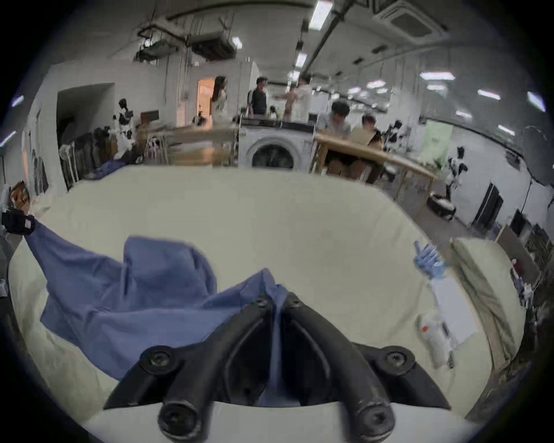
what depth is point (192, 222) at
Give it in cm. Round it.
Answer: Point (192, 222) lies at roughly 40 cm from the camera.
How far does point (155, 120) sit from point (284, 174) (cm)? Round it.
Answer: Between point (284, 174) and point (155, 120), the distance is 563 cm.
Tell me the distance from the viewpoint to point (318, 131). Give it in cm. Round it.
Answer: The distance between the lens and point (318, 131) is 172 cm.
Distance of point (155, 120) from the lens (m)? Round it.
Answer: Point (155, 120) is at a depth of 3.60 m.
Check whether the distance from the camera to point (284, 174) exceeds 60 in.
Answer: No.
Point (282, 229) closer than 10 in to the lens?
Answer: No.
